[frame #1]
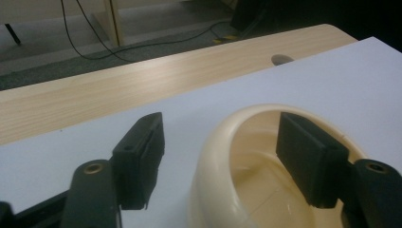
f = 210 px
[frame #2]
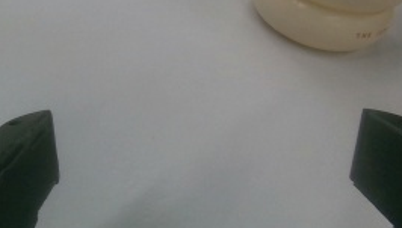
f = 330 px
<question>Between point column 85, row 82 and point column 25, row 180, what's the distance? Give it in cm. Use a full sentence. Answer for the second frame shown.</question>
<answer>The vector from point column 85, row 82 to point column 25, row 180 has a length of 11.8 cm.</answer>
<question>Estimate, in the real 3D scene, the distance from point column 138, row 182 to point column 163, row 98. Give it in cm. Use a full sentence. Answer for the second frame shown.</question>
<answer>Point column 163, row 98 lies at a distance from point column 138, row 182 of about 5.3 cm.</answer>
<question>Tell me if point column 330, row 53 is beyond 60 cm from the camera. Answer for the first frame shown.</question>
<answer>nope</answer>
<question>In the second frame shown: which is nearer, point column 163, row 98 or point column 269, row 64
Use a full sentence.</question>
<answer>Of point column 163, row 98 and point column 269, row 64, nearest the camera position is point column 163, row 98.</answer>
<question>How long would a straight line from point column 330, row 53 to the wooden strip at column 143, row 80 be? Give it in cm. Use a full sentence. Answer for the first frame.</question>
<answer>The 3D distance between point column 330, row 53 and the wooden strip at column 143, row 80 comes to 33.7 cm.</answer>
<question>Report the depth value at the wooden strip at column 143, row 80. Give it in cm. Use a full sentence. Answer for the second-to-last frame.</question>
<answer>As far as I can tell, the wooden strip at column 143, row 80 is 29.4 cm from the camera.</answer>
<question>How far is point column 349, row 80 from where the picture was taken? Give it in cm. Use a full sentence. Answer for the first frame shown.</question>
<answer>Looking through the camera, point column 349, row 80 is about 33.0 cm away.</answer>
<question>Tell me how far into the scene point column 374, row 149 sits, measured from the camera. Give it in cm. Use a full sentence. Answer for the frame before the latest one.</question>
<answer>The depth of point column 374, row 149 is 24.6 cm.</answer>
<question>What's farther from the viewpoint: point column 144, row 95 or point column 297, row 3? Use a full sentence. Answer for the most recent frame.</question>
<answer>Between point column 144, row 95 and point column 297, row 3, the greater distance from the camera belongs to point column 297, row 3.</answer>
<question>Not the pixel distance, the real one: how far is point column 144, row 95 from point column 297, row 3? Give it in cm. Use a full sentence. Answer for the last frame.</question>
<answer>Point column 144, row 95 and point column 297, row 3 sit about 11.7 cm from each other.</answer>
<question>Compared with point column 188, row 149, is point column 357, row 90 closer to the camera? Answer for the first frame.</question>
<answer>nope</answer>
